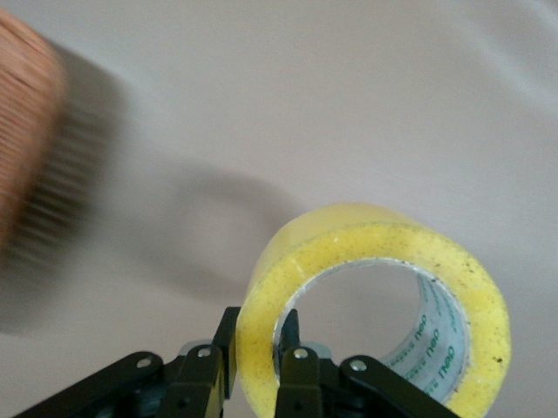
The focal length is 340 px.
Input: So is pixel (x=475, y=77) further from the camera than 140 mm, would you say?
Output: Yep
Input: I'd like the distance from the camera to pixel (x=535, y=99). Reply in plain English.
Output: About 320 mm.
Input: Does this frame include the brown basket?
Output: Yep
